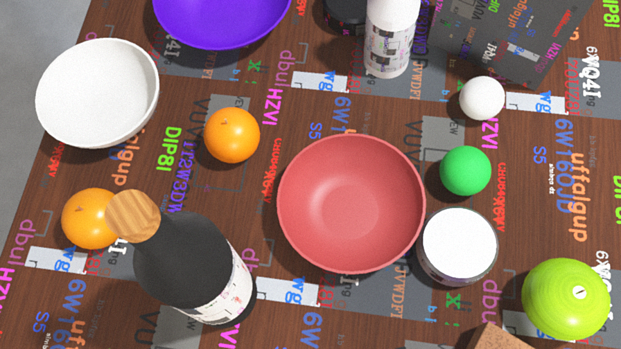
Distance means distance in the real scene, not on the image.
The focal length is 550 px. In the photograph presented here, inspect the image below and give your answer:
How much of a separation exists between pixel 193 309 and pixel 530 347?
12.86 inches

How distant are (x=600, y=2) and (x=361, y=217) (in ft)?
1.461

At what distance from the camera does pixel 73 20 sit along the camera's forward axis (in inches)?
68.19

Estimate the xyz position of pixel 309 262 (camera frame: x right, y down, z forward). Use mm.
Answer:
(-1, 101, 627)

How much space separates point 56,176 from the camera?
2.239ft

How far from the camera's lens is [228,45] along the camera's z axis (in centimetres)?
72.7

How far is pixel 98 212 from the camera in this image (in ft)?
1.959

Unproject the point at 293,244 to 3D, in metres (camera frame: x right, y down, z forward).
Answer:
(-0.018, 0.076, 0.589)

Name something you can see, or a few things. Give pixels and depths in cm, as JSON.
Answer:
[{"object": "can", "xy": [457, 246], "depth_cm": 59.0}, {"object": "ball", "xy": [482, 97], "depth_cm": 63.9}, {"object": "bottle", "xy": [184, 260], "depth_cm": 40.3}]

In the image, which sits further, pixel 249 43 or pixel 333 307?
pixel 249 43

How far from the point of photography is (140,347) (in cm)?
60.1

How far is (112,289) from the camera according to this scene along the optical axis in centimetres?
62.6

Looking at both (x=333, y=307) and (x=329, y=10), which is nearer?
(x=333, y=307)

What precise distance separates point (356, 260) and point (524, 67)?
31.2 cm

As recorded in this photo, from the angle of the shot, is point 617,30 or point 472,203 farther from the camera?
point 617,30

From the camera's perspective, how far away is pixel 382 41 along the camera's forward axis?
2.100ft

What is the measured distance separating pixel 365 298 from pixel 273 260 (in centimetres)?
11.3

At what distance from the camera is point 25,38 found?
67.54 inches
